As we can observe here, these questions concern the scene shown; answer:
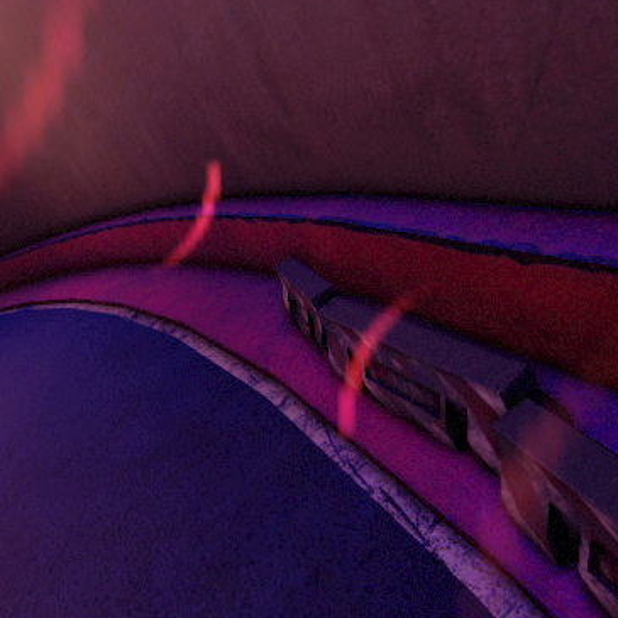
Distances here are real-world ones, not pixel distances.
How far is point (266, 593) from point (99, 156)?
39.1 ft

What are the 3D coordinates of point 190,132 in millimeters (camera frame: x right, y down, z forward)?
(-2204, -3259, 9644)

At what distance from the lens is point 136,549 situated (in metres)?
5.75

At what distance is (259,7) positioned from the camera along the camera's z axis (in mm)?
5941

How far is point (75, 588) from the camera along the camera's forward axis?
5702mm

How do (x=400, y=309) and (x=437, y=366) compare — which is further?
(x=400, y=309)

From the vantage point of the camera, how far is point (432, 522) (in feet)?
14.5

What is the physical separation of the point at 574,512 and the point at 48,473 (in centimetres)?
730

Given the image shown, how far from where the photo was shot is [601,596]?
317 cm

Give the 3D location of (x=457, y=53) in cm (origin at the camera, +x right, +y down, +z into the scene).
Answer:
(115, -201, 421)

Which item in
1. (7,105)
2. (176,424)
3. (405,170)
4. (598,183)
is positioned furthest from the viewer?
(7,105)

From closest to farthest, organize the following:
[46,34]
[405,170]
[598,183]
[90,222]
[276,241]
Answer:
[598,183] → [405,170] → [276,241] → [46,34] → [90,222]

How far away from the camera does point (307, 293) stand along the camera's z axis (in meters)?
6.29

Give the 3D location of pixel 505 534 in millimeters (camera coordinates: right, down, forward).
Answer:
(1333, 1535, 3943)

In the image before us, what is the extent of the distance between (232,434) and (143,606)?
2.05 m

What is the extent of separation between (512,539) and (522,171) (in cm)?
278

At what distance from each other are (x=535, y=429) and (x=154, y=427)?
5552 mm

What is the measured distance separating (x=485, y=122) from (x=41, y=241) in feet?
61.3

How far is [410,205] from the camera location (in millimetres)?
5911

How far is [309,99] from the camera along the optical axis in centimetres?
641

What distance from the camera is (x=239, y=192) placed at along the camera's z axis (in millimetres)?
9797

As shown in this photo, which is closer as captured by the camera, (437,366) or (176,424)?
(437,366)

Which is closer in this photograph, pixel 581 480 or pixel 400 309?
pixel 581 480
